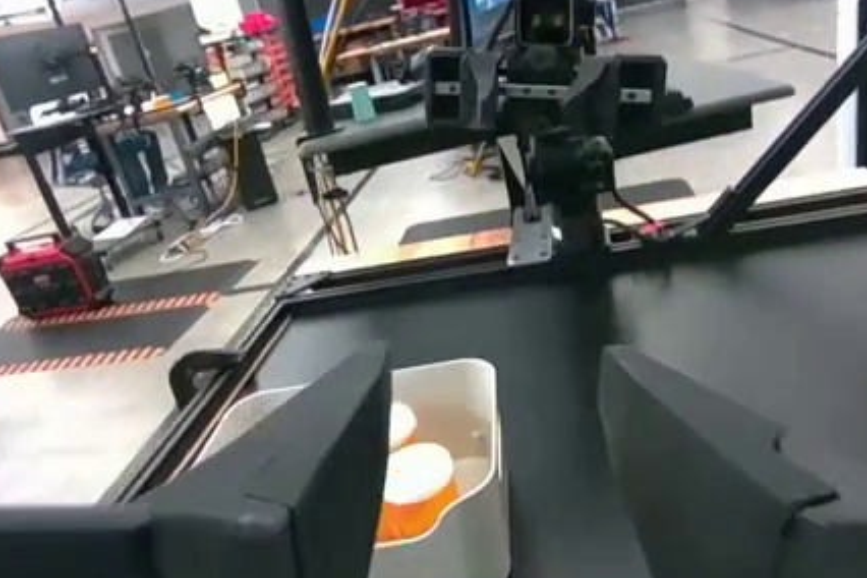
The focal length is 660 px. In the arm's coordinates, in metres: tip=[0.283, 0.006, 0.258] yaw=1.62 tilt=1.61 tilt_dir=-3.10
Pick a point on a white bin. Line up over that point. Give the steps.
White bin: at (475, 546)
Where the gripper would land: below the image
Offset right in the image ≈ -0.034 m
Offset up in the image ≈ 0.193 m
Image right, in the arm's axes = (cos(yaw), sin(yaw)) = (cos(1.62), sin(1.62)) = (-0.049, 0.999)
Image up, in the arm's axes = (-sin(yaw), cos(yaw)) = (-0.999, -0.049)
Move = offset right × image right + offset up × image up = -0.034 × (-0.049, 0.999) + 0.193 × (-0.999, -0.049) = (-0.191, -0.043) m
Target = tip + move = (0.283, 0.006) + (-0.191, -0.043) = (0.092, -0.037) m
Distance to move = √((-0.191)² + (-0.043)²) = 0.196 m
Lined up already (within 0.02 m)? 0.196 ≥ 0.02, so no
